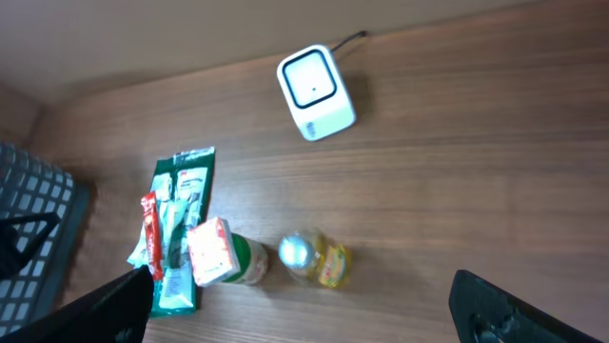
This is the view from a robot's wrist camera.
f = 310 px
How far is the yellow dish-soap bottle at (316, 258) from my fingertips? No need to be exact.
9in.

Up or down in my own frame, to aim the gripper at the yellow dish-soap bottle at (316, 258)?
Down.

